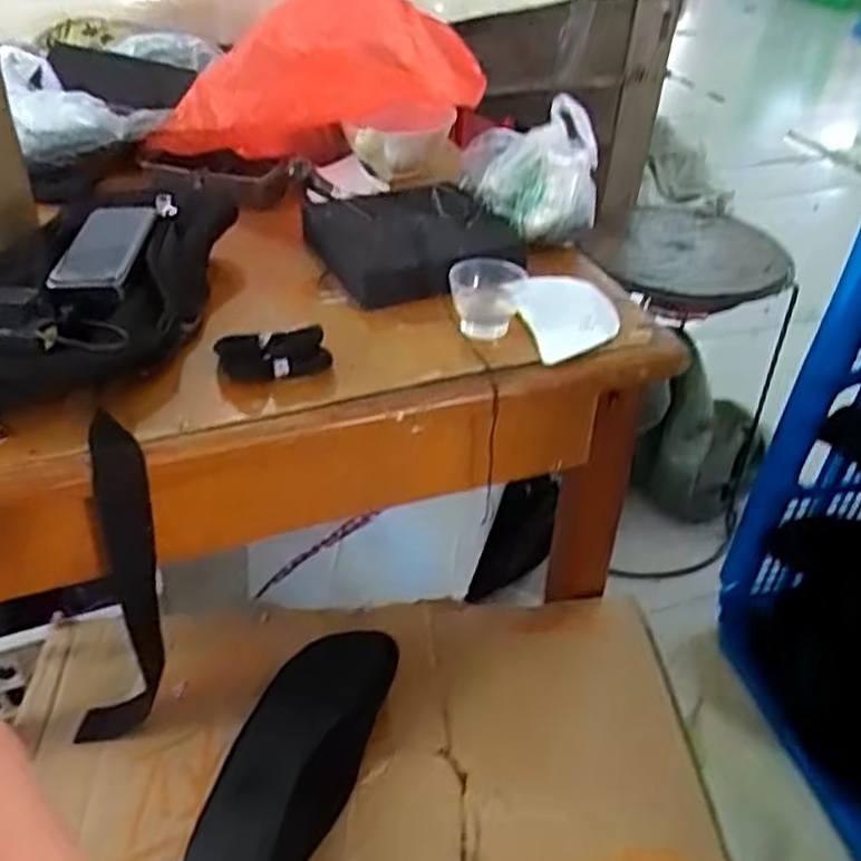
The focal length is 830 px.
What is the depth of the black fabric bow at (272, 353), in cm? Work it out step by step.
Opposite edges: (218, 365), (329, 351)
Real size: about 7.8 cm
Size in pixels = sqrt((329 - 218)^2 + (365 - 351)^2) = 112 px
Distance from the camera = focal length * real size / size in pixels = 830 * 7.8 / 112 = 57.8 cm
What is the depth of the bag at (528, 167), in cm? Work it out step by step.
Opposite edges: (556, 95), (556, 242)
Real size: about 13.0 cm
Size in pixels = 242 - 95 = 147 px
Distance from the camera = focal length * real size / size in pixels = 830 * 13.0 / 147 = 73.4 cm
